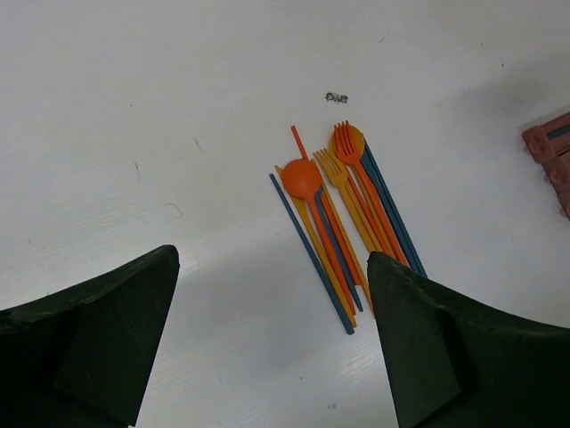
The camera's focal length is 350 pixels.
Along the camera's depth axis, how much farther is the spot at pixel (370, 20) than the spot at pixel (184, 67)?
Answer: approximately 3.3 inches
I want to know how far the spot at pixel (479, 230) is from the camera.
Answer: approximately 17.1 inches
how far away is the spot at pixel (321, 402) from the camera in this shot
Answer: approximately 13.5 inches
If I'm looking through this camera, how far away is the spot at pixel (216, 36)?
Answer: approximately 15.3 inches
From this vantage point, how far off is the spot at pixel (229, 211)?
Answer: approximately 14.0 inches
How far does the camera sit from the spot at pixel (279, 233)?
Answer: approximately 14.3 inches
